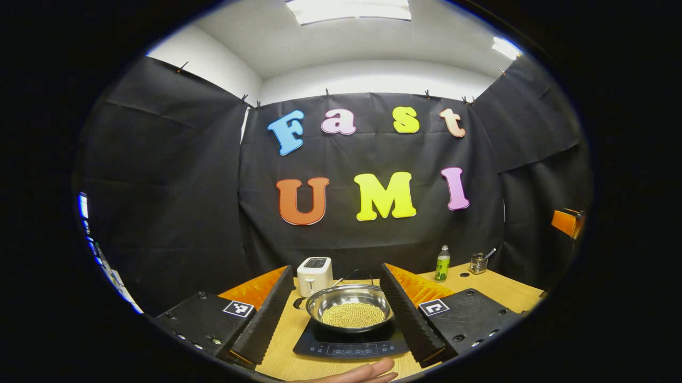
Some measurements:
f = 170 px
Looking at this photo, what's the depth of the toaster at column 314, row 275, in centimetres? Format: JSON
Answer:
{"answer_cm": 55.7}
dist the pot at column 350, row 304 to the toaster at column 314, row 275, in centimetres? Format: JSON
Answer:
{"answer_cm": 18.5}
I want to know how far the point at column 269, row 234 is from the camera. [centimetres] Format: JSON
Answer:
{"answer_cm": 90.1}
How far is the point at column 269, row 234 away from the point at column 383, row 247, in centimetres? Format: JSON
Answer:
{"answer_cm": 64.4}
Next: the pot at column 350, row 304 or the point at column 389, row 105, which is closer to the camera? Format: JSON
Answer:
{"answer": "pot at column 350, row 304"}
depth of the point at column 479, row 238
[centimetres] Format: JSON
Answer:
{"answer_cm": 72.0}
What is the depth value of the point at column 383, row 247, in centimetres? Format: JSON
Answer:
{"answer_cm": 84.0}
